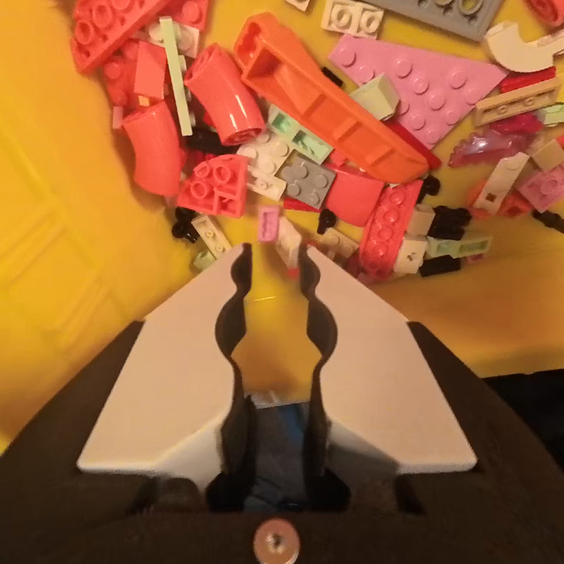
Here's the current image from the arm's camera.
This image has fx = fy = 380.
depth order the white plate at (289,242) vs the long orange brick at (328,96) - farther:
white plate
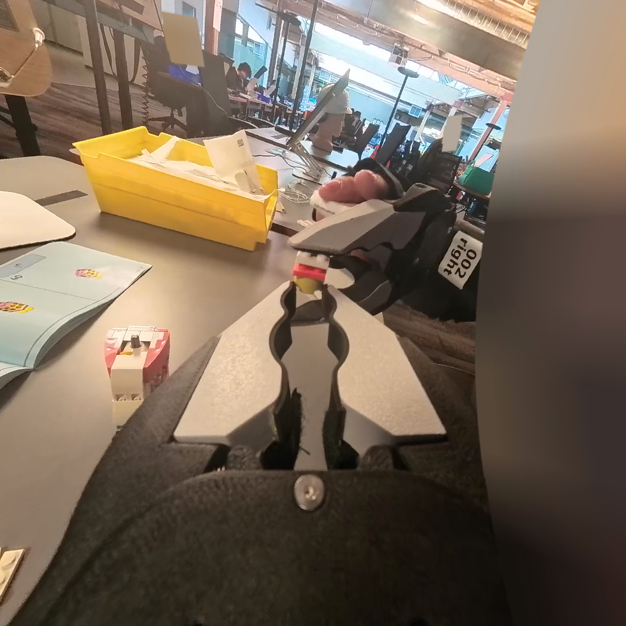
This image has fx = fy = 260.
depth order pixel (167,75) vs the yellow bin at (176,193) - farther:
pixel (167,75)
